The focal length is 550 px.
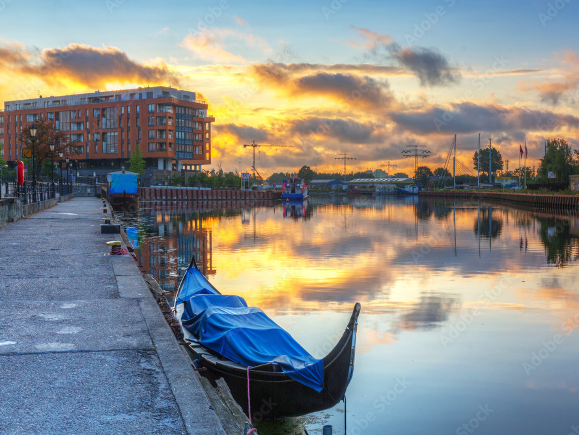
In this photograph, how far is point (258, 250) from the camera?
102 feet

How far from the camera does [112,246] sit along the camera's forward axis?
16685mm

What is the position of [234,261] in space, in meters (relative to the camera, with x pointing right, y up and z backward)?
(-2.65, -2.11, -26.76)

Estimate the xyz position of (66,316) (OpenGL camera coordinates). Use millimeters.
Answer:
(-3631, -1610, -9011)

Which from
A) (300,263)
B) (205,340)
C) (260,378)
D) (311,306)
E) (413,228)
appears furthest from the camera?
(413,228)

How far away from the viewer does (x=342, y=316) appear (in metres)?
15.4

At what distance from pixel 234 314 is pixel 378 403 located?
3.02 m

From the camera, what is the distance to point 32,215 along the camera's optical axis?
3368 cm

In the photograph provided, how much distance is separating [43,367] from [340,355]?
3.85 m

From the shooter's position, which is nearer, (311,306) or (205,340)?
(205,340)

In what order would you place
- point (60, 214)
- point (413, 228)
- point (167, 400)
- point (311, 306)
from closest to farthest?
point (167, 400) < point (311, 306) < point (60, 214) < point (413, 228)

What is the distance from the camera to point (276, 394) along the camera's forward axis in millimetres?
8181

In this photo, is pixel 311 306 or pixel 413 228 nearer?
pixel 311 306

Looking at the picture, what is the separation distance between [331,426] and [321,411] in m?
1.68

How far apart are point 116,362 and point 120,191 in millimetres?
67540

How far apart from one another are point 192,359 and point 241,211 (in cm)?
6590

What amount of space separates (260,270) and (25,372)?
17.5 m

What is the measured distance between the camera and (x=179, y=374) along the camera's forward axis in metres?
6.50

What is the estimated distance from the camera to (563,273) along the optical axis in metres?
23.0

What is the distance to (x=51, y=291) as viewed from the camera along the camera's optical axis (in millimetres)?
11064

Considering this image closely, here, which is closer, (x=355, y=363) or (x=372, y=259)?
(x=355, y=363)

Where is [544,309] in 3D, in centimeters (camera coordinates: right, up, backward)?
(755, -272, -1637)

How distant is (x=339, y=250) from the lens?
103 ft
